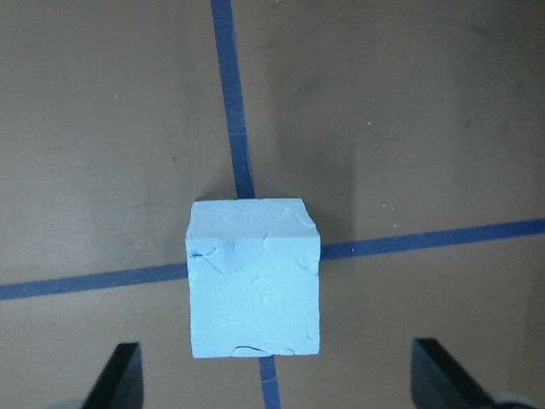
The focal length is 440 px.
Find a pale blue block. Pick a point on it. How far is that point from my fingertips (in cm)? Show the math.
Where the fingertips would meet: at (273, 350), depth ≈ 16.0 cm
Pale blue block: at (252, 249), depth ≈ 19.6 cm
Ahead = object depth - fingertip depth = 19.6 - 16.0 = 3.6 cm
Right of the fingertips ≈ -0.7 cm
Down from the fingertips ≈ -3.1 cm
Straight-line distance = sqrt(ahead^2 + right^2 + down^2) = sqrt(3.6^2 + (-0.7)^2 + (-3.1)^2) = 4.8 cm
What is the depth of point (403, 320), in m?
0.27
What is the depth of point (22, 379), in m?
0.28
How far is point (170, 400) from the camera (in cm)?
28.6
